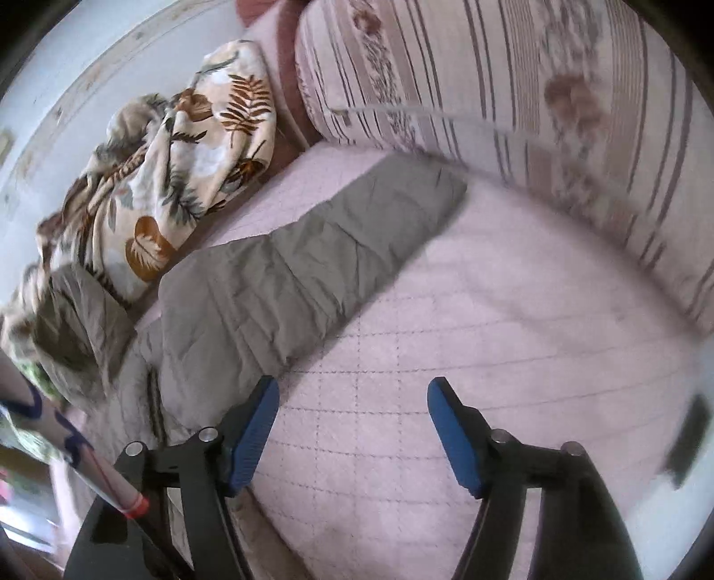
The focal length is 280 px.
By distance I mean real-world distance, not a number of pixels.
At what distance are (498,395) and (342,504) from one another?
147 millimetres

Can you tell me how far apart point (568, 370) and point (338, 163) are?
45.1 cm

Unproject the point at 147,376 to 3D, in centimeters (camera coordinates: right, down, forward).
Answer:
(-29.3, 9.9, 30.1)

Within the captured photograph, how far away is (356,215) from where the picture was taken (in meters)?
0.290

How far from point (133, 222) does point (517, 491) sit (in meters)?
0.609

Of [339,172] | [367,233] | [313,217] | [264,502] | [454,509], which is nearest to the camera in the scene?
[454,509]

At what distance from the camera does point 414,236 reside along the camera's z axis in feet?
0.866

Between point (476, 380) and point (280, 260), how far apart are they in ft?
0.729

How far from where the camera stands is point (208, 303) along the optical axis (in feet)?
0.803

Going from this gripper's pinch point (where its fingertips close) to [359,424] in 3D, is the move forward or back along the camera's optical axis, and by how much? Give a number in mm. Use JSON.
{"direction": "forward", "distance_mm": 77}

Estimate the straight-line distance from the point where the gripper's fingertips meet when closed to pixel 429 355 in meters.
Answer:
0.103

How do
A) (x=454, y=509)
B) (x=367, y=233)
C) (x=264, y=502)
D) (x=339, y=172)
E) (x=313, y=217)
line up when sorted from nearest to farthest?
(x=454, y=509), (x=264, y=502), (x=367, y=233), (x=313, y=217), (x=339, y=172)

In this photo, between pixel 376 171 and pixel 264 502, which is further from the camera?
pixel 376 171

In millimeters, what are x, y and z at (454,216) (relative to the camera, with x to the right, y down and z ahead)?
(111, -99, 273)

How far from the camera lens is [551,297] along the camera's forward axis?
0.189 m

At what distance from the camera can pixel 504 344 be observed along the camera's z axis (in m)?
0.191

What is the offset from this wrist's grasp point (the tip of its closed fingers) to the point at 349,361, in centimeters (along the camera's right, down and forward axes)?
(-0.4, 1.1, 10.9)

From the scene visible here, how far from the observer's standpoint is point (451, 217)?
274 millimetres

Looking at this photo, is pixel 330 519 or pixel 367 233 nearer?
pixel 330 519

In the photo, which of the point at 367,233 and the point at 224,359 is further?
the point at 367,233

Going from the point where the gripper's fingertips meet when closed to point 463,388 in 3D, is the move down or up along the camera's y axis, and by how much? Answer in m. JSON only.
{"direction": "down", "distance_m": 0.025}

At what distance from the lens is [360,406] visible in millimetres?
214

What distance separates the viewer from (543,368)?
16.8cm

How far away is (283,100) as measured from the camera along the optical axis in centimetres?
43.1

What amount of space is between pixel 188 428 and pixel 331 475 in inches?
6.06

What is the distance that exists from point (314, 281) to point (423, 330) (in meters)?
0.112

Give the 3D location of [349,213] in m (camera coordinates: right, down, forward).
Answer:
(-0.004, -0.105, 0.295)
